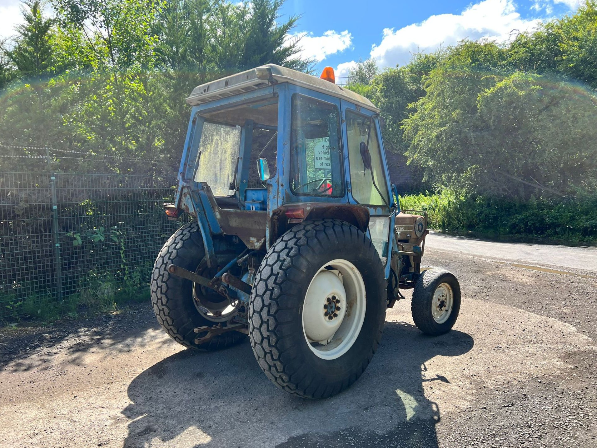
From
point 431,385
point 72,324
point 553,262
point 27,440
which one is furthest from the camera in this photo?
point 553,262

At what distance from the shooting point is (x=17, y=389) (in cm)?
353

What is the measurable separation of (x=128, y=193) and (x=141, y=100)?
162 inches

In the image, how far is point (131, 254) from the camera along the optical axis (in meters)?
6.90

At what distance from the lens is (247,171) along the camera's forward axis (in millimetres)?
4522

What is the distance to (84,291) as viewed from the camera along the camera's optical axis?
6222 millimetres

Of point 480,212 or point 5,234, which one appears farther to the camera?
point 480,212

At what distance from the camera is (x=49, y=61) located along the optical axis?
8150 mm

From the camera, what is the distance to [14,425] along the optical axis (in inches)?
114

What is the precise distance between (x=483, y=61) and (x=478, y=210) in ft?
23.5

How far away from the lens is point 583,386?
341 cm

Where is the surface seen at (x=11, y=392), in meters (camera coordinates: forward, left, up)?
(3.47, 2.47, -1.44)

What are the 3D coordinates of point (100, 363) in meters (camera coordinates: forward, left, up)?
(4.16, 2.05, -1.43)

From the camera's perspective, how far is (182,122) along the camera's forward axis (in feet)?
34.5

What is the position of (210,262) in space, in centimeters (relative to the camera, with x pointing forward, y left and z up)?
(382, 83, -37)

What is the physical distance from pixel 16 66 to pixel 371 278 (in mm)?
8299

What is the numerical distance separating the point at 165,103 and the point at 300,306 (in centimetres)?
897

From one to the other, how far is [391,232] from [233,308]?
187 cm

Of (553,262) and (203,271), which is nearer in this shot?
(203,271)

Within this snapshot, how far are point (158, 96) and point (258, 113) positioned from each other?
7.33 m

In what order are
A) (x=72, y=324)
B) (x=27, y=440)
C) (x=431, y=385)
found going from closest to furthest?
(x=27, y=440) < (x=431, y=385) < (x=72, y=324)

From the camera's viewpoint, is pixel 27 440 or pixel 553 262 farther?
pixel 553 262

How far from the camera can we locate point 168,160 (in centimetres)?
983
